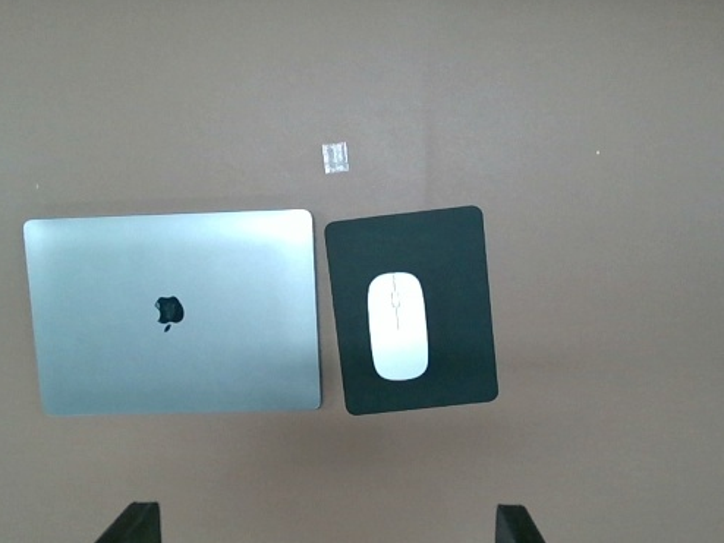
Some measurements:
I'm checking: the spot at (224,463) further than 100 cm from the camera? no
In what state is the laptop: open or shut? It is shut.
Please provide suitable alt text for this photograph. A silver laptop lies beside a white mouse on a dark mouse pad, on a plain brownish surface.
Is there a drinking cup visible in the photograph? No, there is not.
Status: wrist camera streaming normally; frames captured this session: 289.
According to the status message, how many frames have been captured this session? 289 frames
